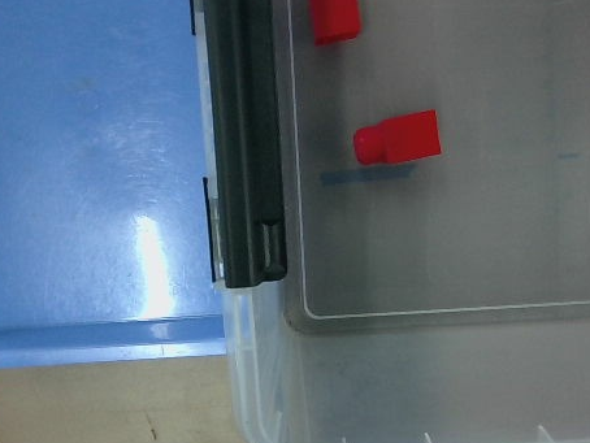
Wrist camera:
Give me the range from the camera to the spot at (77,240). (Unit: centimetres) Leave out the unit.
=> 46.7
For the spot at (446,434) and the spot at (472,209), whose distance to the camera is larger?
=> spot at (472,209)
What's the depth to the spot at (261,422), in centimetres? Leave out the unit.
=> 30.8
depth from camera for the spot at (338,137)
(Unit: centimetres) Leave out the unit.
=> 46.2
i need the depth for the spot at (343,346)
(Unit: centimetres) Leave out the unit.
=> 45.8
Give me the depth of the spot at (89,1). (Unit: centimetres) Leave out the unit.
=> 44.8
For the log: distance between the spot at (472,209) and the spot at (343,346), in centimetres? Leave out the unit.
=> 14.5
